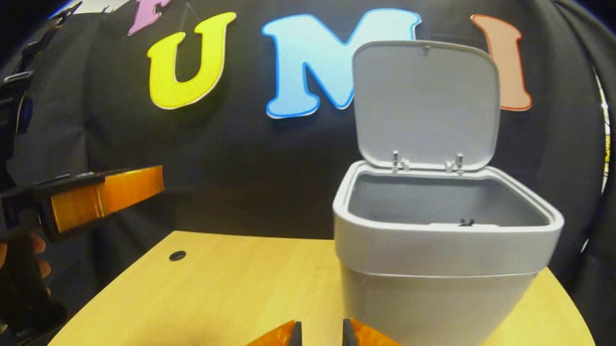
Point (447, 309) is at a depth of 16.3 centimetres.
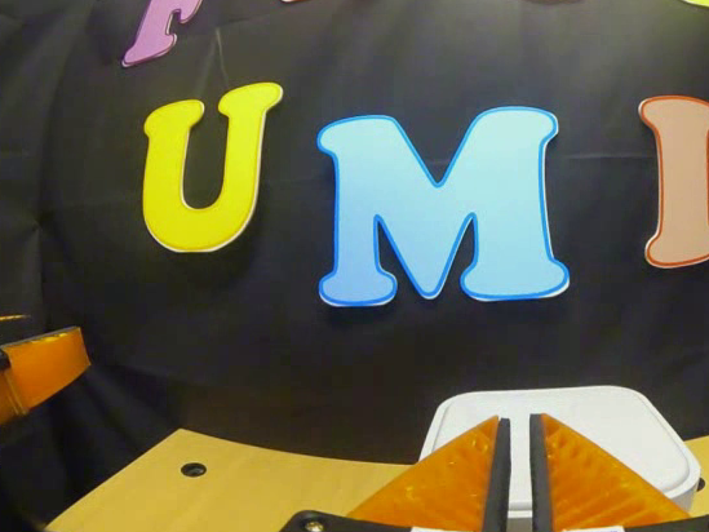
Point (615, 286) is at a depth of 49.6 centimetres.
